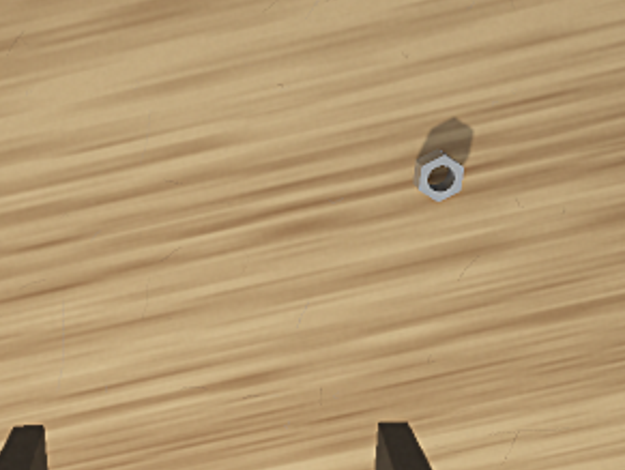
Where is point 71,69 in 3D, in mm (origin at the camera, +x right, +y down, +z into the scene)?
(-86, -59, 268)

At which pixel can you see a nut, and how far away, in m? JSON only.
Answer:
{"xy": [447, 183], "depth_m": 0.301}

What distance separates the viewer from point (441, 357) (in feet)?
1.104

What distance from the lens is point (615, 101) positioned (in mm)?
303

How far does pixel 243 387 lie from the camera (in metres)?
0.329

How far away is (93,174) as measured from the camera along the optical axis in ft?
0.933

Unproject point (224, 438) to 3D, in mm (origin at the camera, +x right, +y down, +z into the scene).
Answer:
(-38, 88, 338)

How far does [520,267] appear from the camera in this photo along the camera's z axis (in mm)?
325

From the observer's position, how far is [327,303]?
1.047 feet

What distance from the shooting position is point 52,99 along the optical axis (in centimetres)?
27.1

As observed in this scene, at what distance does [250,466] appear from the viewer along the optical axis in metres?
0.345
